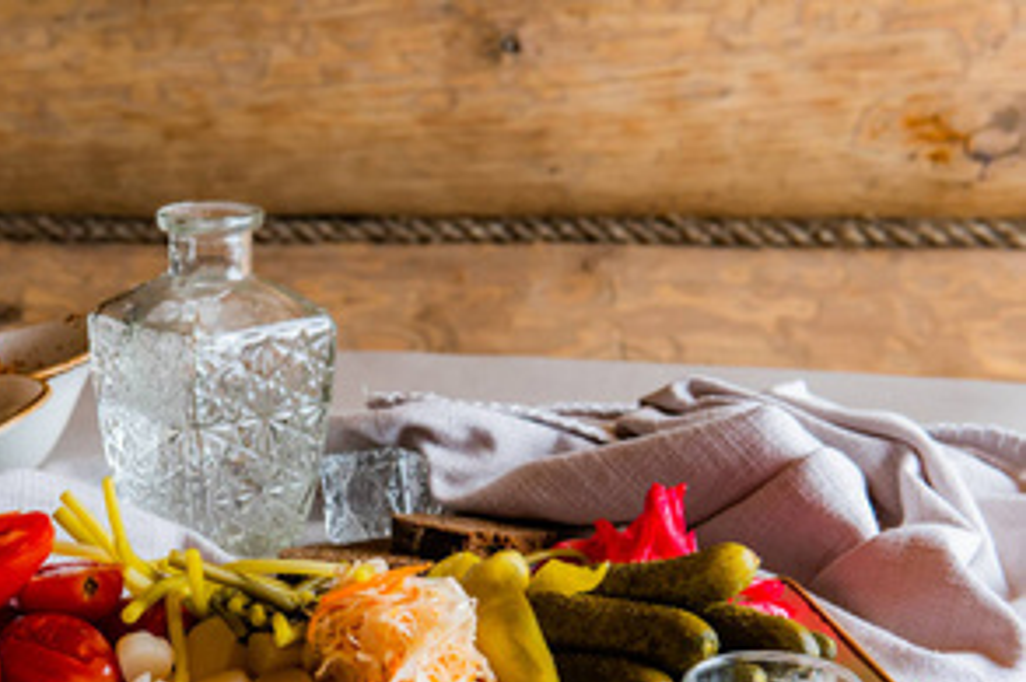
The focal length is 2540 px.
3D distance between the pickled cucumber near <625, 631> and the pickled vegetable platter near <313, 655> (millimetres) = 84
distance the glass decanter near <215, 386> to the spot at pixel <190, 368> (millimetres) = 10
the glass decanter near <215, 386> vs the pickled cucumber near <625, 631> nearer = pickled cucumber
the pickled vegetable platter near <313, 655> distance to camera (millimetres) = 686
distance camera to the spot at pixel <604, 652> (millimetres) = 681
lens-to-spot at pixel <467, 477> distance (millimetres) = 888
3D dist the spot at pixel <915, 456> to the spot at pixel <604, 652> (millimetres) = 217
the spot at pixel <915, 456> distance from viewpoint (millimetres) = 847
